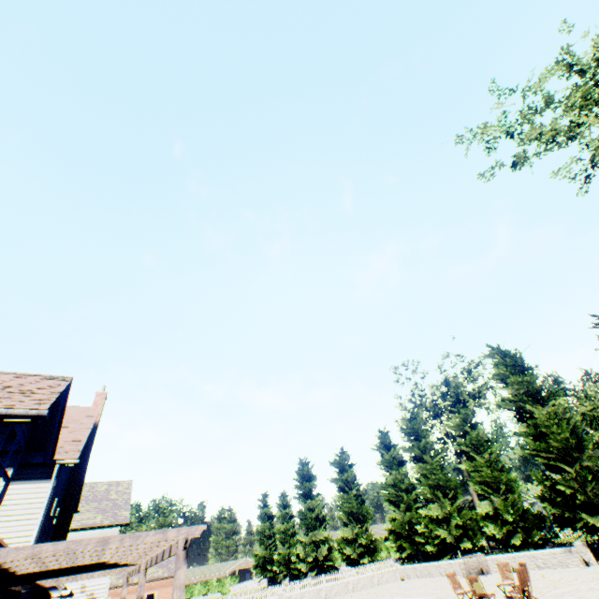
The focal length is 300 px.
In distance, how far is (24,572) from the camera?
561 cm

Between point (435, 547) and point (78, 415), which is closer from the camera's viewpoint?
point (78, 415)

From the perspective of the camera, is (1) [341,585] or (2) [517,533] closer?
(2) [517,533]

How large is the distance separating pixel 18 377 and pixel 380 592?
25089mm

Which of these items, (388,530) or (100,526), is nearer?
(100,526)

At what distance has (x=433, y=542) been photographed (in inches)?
939

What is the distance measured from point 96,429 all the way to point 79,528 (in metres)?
14.0

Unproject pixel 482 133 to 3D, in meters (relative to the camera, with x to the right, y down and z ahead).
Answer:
(9.06, -8.22, 14.83)

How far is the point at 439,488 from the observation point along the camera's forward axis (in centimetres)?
2588

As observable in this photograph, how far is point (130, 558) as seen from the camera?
22.7ft

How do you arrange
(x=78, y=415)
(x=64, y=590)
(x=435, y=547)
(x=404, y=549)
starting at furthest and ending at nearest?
1. (x=404, y=549)
2. (x=435, y=547)
3. (x=78, y=415)
4. (x=64, y=590)

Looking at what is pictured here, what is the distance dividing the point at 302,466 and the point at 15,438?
1692 inches

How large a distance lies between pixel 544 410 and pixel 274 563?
45.8m

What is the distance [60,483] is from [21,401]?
1004 cm

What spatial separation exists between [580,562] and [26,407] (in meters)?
25.7

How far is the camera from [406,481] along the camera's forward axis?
2939 cm

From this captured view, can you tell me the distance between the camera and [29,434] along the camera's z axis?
7.61 metres

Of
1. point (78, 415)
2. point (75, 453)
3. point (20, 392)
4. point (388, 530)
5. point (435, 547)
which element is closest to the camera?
point (20, 392)

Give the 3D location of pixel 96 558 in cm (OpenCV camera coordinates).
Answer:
(-379, 484, 560)

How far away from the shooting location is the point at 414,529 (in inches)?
1107

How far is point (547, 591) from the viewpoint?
12.4m

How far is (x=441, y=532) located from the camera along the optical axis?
76.8 ft

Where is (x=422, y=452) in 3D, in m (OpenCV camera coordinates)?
(11.45, 14.23, 27.86)
